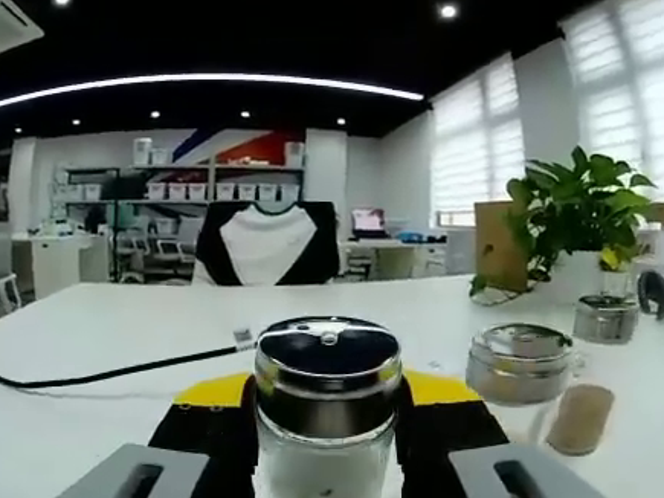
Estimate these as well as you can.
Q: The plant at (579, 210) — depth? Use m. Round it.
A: 0.5 m
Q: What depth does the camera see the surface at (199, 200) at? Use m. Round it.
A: 4.4 m
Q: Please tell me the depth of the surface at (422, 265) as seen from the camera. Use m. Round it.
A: 2.6 m
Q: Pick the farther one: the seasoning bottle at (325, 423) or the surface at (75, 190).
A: the surface at (75, 190)
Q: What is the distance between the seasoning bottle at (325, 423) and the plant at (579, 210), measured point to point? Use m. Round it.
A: 0.7 m
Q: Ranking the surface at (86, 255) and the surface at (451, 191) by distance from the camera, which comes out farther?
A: the surface at (451, 191)
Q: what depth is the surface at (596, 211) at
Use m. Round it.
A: 0.5 m
